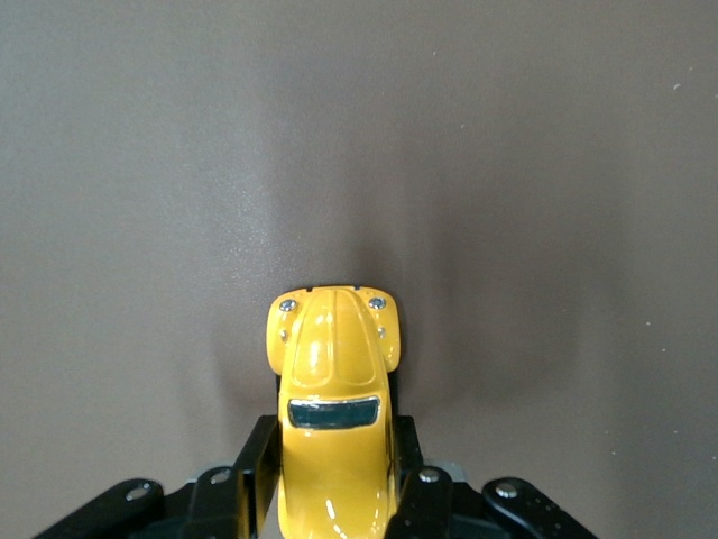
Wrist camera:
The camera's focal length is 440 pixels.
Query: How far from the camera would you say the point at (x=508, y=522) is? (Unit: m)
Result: 0.098 m
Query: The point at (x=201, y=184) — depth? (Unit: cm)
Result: 16.1 cm
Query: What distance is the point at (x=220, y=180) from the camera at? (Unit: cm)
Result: 16.1 cm
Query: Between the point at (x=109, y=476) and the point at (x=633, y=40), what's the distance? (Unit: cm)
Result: 26.2 cm
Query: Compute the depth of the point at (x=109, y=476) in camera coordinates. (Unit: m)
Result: 0.172 m
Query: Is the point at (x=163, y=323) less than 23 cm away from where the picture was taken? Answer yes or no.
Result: yes
